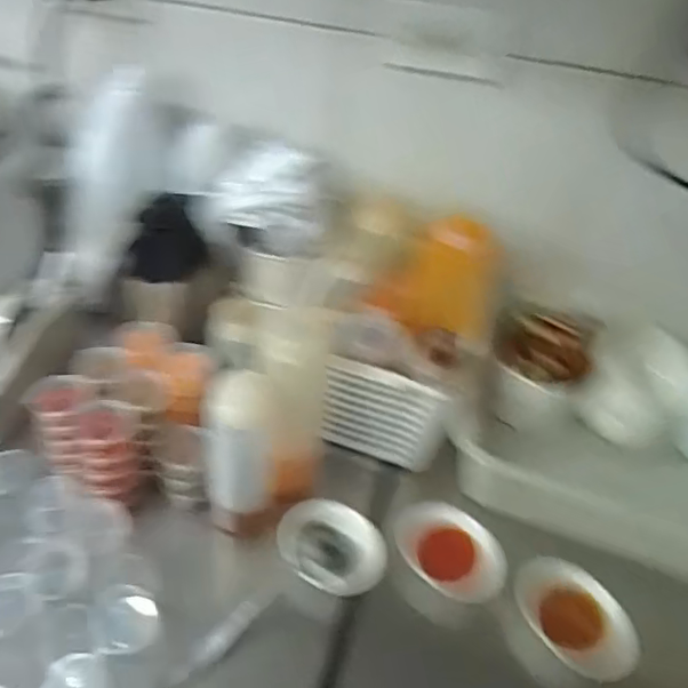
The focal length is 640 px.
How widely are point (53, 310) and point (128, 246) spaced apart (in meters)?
0.139

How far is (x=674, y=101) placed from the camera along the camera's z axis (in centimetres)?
61.9

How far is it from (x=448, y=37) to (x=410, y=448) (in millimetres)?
436

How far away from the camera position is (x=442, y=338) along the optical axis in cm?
63.6

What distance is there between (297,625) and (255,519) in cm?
10.9

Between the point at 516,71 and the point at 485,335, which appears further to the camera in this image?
the point at 485,335

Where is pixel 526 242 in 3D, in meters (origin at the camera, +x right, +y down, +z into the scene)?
(0.204, -0.117, 0.751)

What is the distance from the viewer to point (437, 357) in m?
0.639

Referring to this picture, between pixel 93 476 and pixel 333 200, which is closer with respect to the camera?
pixel 93 476

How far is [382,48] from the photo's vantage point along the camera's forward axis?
0.691 meters

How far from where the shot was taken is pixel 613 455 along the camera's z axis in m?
0.788

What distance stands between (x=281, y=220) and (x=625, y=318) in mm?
413

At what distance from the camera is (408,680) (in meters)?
0.846

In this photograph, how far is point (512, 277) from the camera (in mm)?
781

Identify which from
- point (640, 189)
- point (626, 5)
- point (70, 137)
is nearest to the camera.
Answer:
point (626, 5)

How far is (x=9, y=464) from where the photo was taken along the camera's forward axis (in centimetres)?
65.5

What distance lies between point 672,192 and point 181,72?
1.939ft

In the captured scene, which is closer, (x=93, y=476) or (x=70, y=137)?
(x=93, y=476)

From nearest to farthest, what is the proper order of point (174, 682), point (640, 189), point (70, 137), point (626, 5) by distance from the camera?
point (174, 682)
point (626, 5)
point (640, 189)
point (70, 137)

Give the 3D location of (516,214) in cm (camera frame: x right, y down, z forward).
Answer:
(19.0, -14.7, 73.5)

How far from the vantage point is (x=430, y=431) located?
0.696m

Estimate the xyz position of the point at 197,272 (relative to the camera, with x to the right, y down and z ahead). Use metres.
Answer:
(-0.168, -0.082, 0.715)

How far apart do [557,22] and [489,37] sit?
0.063 m
